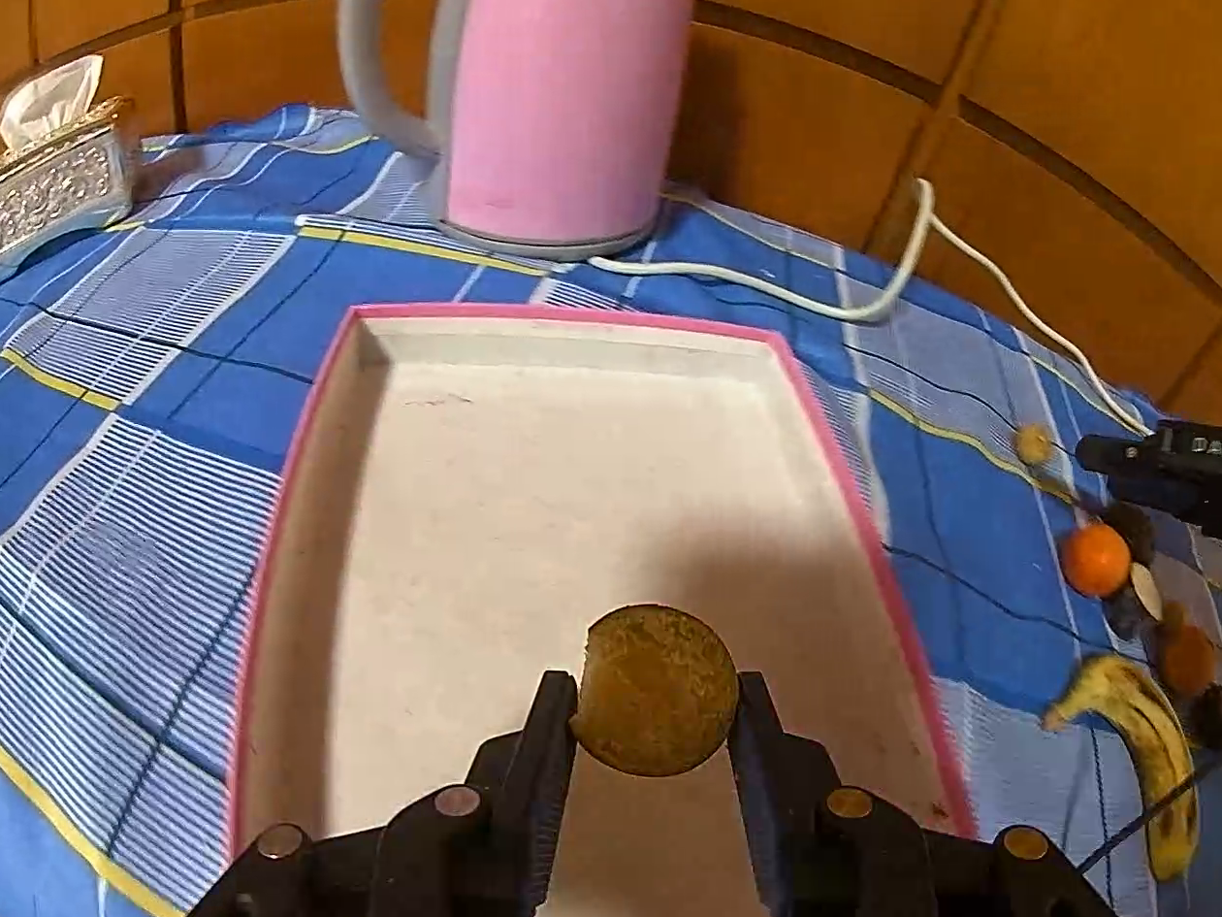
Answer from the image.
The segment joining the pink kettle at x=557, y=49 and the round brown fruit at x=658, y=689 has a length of 277 millimetres.
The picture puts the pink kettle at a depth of 209 millimetres.
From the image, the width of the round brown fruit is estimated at 28 millimetres.
